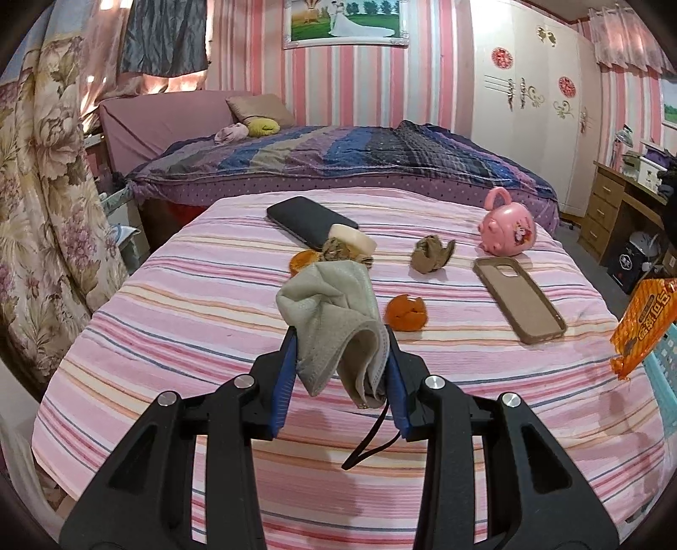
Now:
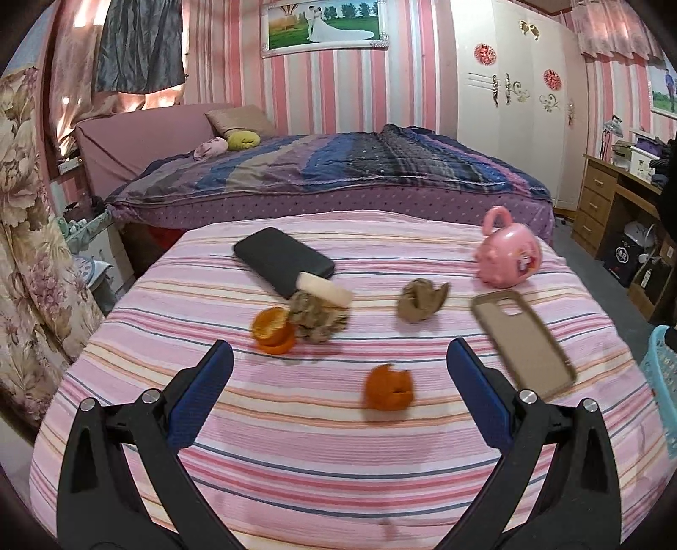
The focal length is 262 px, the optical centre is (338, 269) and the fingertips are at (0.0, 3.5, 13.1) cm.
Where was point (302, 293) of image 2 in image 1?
[334, 239]
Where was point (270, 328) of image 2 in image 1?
[307, 265]
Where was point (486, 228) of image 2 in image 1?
[488, 204]
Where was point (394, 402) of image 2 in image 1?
[411, 320]
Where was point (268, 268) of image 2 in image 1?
[299, 227]
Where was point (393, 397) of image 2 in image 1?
[411, 315]
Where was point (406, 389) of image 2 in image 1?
[421, 311]
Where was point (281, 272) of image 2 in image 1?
[312, 230]
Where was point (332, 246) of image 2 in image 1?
[356, 213]
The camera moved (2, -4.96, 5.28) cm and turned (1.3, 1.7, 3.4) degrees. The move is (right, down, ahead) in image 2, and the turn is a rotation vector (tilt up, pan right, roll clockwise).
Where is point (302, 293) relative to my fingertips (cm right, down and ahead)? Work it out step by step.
In image 1: (334, 239)
Lens distortion: small
Without the rotation = (334, 239) rotated by (-1.3, -1.7, -3.4) degrees = (325, 245)
Parallax in y = 245 - 293 = -48 px
Pixels from centre = 245 - 269 = -24 px
Depth = (focal length * move down - pixels from centre * move ahead) / parallax = (262 * (-4.96) - (-24) * 5.28) / (-48) = (-1299.52 - (-126.72)) / (-48) = -1172.8 / (-48) = 24.4 cm
Right of the camera = (x - centre x) * depth / focal length = (302 - 338) * 24.4 / 262 = -3.4 cm
Down from the camera = (y - centre y) * depth / focal length = (293 - 269) * 24.4 / 262 = 2.2 cm
Offset = (right, down, depth) - fingertips = (-3.4, 2.2, 24.4) - (0.0, 3.5, 13.1) = (-3.4, -1.3, 11.3) cm
Between the fingers? no
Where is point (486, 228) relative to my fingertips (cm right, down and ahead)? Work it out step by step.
In image 1: (488, 204)
Lens distortion: too large to triangulate
Depth by eye ≈ 28.5 cm
Right of the camera ≈ 18.4 cm
Down from the camera ≈ -5.1 cm
Offset = (right, down, depth) - fingertips = (18.4, -5.1, 28.5) - (0.0, 3.5, 13.1) = (18.4, -8.6, 15.4) cm
Between the fingers? no
